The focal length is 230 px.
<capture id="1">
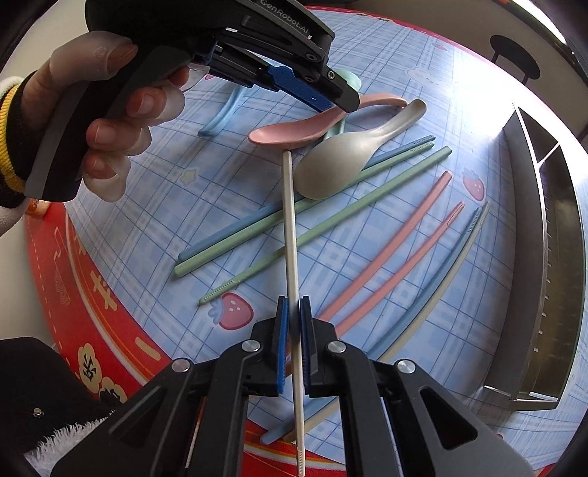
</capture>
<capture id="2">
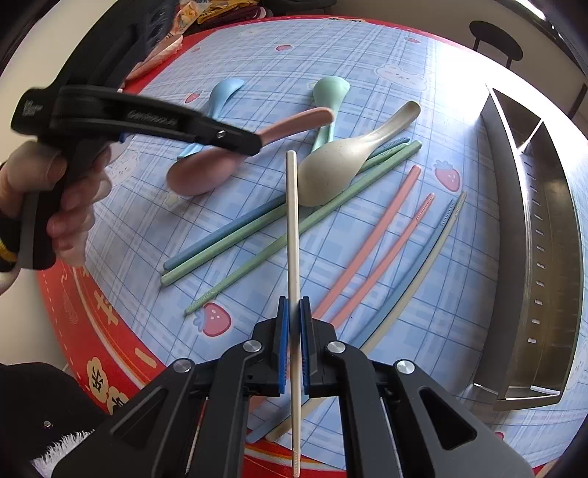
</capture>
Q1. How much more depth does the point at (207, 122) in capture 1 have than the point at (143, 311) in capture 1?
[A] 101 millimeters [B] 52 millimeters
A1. [B] 52 millimeters

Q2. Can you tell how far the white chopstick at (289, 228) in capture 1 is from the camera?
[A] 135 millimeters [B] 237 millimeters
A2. [A] 135 millimeters

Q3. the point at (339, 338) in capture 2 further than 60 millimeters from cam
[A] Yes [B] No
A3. [A] Yes

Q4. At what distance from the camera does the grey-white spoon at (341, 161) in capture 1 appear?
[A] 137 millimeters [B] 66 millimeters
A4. [A] 137 millimeters

